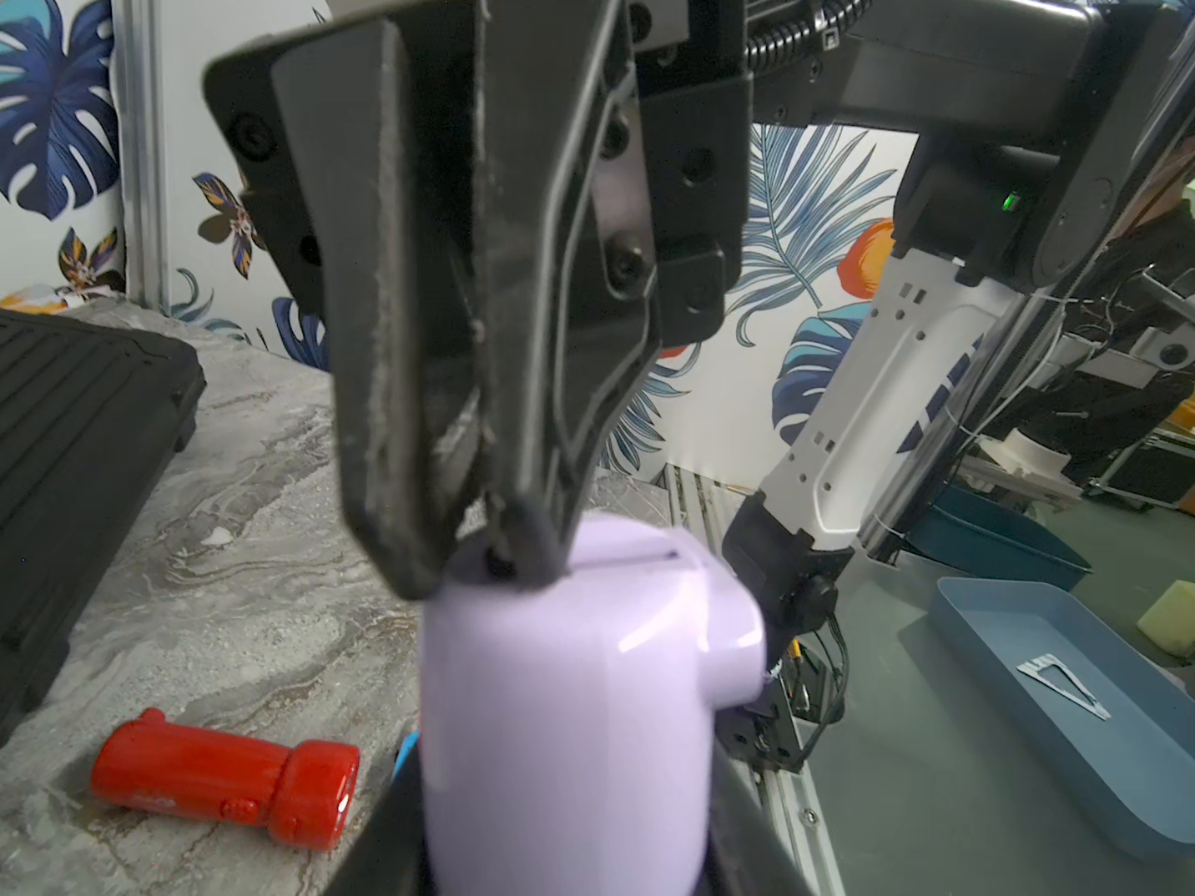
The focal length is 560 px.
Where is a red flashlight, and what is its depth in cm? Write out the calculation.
Position in the image: (179, 770)
Endpoints: (104, 745), (350, 802)
Span in the image = sqrt((350 - 104)^2 + (802 - 745)^2) = 253 px
Physical span ≈ 12.3 cm
Distance = focal length * physical span / span in the image = 560 * 12.3 / 253 = 27.2 cm
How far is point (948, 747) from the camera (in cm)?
50.2
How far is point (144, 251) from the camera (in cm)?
72.8
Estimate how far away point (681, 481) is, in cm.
75.8
